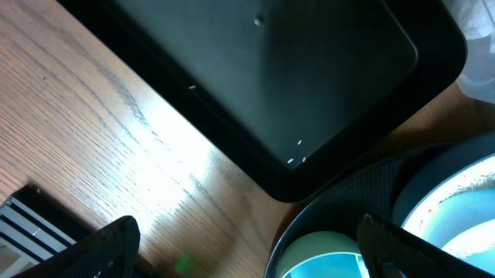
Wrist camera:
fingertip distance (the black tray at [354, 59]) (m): 0.191
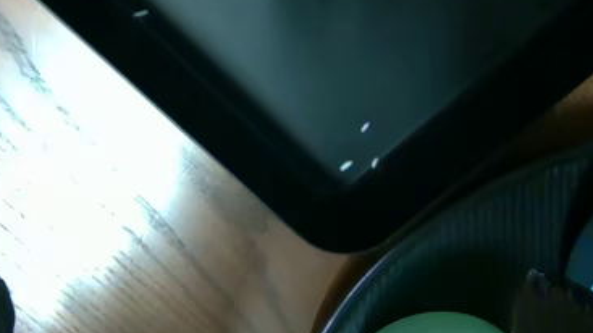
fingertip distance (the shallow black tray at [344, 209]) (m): 0.162
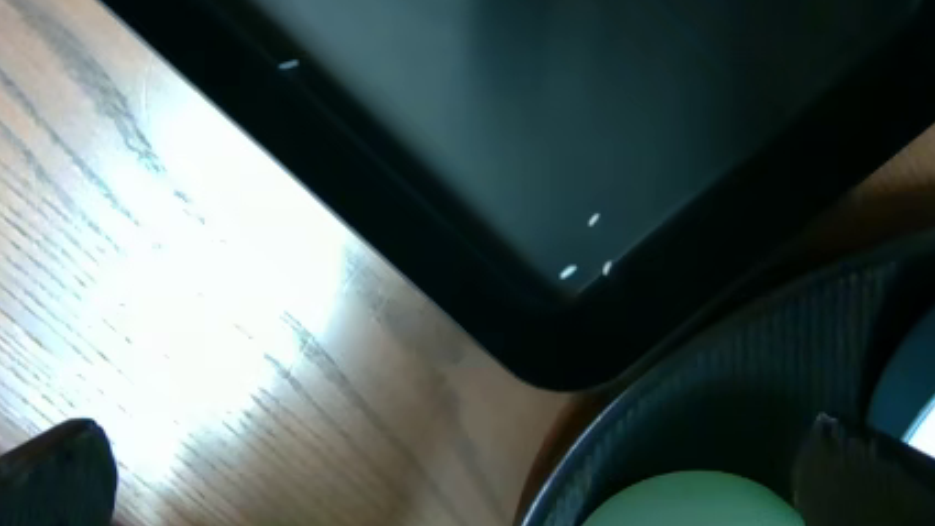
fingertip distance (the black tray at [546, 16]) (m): 0.165
